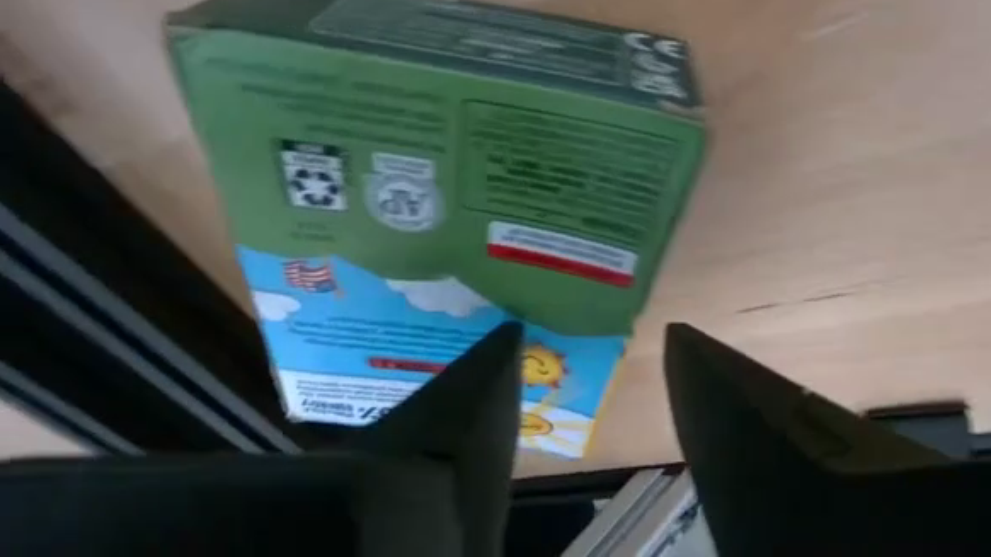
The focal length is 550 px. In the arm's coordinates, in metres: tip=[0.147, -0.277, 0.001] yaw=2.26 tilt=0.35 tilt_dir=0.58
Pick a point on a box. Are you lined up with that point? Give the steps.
Box: at (452, 140)
Spot straight below the gripper: (596, 351)
Offset right in the picture: about -0.021 m
Offset up in the picture: about 0.050 m
Picture right, in the arm's axes = (cos(yaw), sin(yaw)) = (cos(2.26), sin(2.26)) = (-0.636, 0.772)
Picture up, in the arm's axes = (-sin(yaw), cos(yaw)) = (-0.772, -0.636)
Move = offset right * picture right + offset up * picture up = -0.021 * (-0.636, 0.772) + 0.050 * (-0.772, -0.636) = (-0.025, -0.048) m
Goal = tip + move = (0.147, -0.277) + (-0.025, -0.048) = (0.122, -0.325) m
Distance to move = sqrt((-0.025)^2 + (-0.048)^2) = 0.054 m
Lined up (within 0.02 m)? 0.054 >= 0.02, so no
